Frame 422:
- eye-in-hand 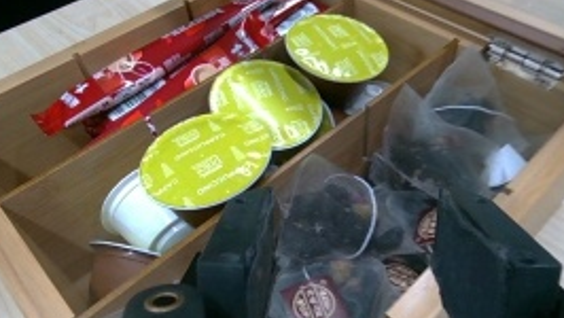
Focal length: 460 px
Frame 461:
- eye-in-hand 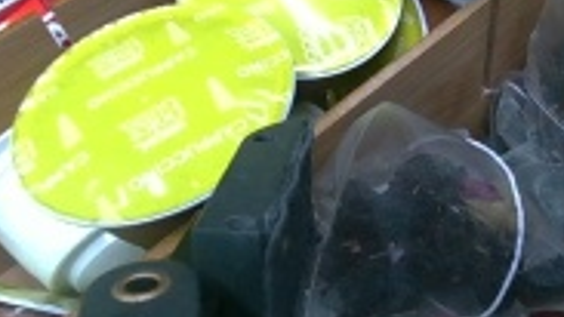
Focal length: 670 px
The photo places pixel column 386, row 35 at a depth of six inches.
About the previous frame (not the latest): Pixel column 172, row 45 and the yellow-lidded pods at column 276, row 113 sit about three inches from each other.
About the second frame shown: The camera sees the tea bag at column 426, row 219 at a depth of five inches.
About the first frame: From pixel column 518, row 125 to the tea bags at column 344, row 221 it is four inches.
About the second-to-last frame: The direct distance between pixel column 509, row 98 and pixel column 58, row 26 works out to fifteen inches.
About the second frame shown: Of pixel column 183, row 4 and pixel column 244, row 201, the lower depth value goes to pixel column 244, row 201.
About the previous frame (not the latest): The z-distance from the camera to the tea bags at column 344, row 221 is seven inches.
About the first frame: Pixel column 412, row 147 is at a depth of eight inches.
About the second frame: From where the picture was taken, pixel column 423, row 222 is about five inches away.
